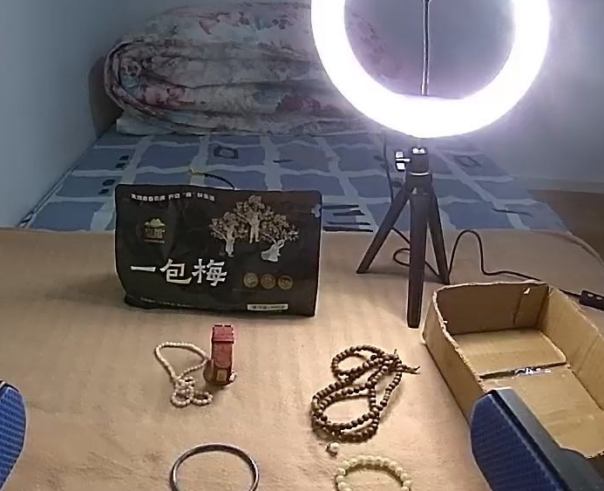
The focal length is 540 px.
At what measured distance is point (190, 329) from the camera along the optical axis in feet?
1.941

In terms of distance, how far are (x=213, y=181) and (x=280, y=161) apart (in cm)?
19.2

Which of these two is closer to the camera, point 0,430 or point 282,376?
point 0,430

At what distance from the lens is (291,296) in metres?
0.614

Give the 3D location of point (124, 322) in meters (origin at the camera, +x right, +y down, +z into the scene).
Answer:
(-0.203, 0.089, 0.589)

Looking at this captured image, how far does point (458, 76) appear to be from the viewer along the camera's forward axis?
1.828ft

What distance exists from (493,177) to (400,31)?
2.535 ft

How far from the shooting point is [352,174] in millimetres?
1120

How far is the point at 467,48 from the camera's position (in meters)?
0.542

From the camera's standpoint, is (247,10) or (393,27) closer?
(247,10)

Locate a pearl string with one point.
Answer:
[183, 375]

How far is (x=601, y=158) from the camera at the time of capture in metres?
2.019

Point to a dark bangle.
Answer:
(213, 477)

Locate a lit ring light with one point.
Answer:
[429, 19]

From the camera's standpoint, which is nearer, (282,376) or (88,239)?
(282,376)

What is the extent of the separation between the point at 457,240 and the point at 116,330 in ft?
1.744

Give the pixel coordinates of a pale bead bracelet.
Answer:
[372, 484]

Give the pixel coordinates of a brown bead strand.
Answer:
(353, 392)

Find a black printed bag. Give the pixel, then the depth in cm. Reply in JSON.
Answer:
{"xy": [218, 263], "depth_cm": 60.6}

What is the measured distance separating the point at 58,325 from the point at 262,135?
86.4 cm

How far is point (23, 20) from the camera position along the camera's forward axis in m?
0.799

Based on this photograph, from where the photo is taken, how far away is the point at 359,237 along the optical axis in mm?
822

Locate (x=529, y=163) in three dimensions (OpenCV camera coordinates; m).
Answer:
(0.920, -0.322, 2.011)
